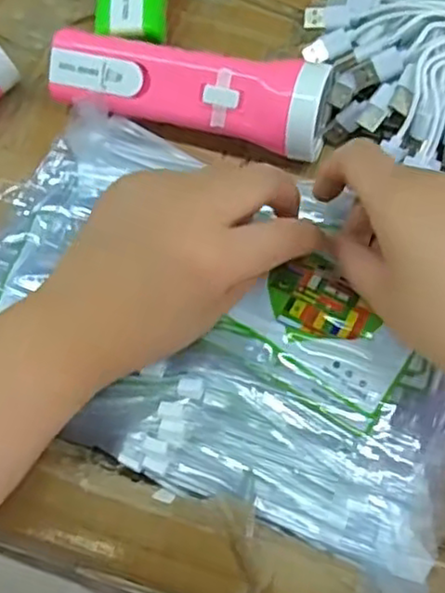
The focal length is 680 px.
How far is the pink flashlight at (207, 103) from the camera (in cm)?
38.5
